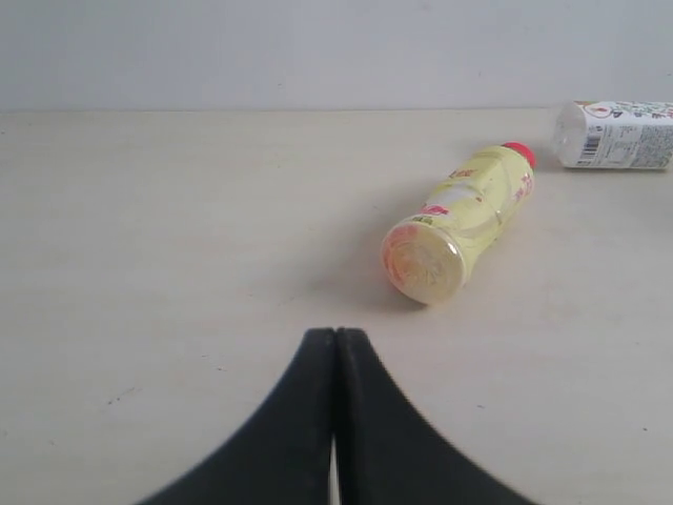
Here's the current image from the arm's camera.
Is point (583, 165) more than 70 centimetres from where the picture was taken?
no

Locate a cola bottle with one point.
no cola bottle visible

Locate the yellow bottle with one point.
(459, 222)

